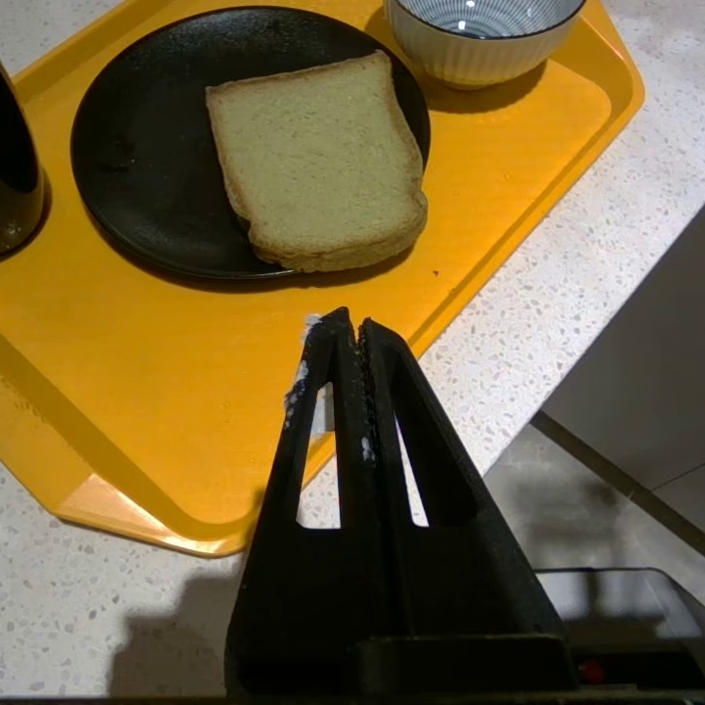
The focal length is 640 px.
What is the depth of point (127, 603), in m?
0.278
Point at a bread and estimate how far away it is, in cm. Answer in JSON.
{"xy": [319, 158], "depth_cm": 34.8}
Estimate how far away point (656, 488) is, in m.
1.037
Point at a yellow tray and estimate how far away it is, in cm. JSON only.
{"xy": [111, 368], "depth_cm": 32.4}
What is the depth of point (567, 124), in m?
0.392
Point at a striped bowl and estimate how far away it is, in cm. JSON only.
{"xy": [476, 40], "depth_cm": 33.9}
